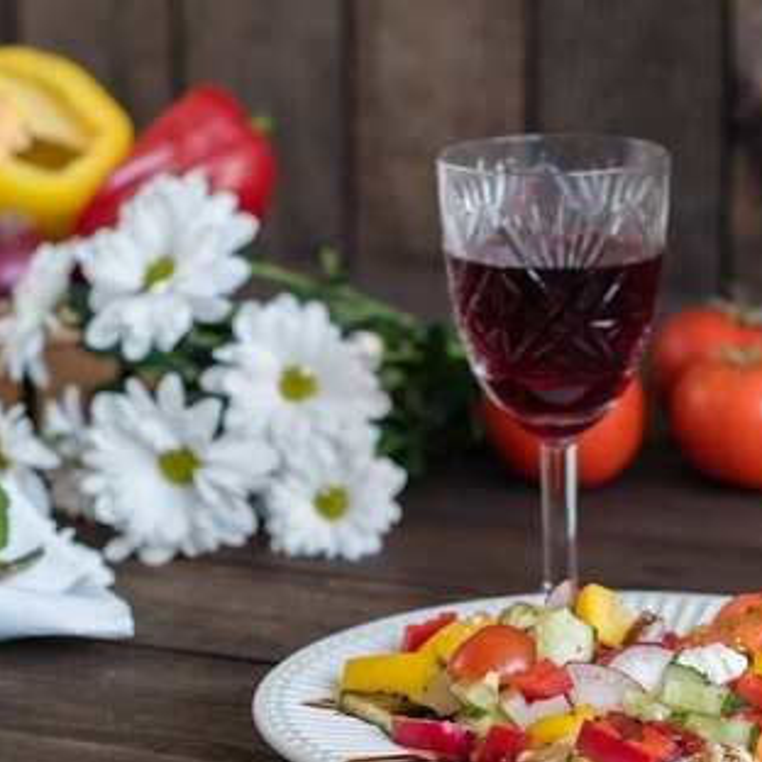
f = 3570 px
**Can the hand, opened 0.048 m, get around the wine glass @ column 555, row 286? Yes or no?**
no

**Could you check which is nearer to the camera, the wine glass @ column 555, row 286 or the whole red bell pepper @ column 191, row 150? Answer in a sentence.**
The closer one is the wine glass.

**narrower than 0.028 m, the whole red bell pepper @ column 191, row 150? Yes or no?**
no

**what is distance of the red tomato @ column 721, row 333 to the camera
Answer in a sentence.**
I'd say 1.64 m.

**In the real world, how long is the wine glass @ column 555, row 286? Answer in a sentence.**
It comes to about 0.17 m.

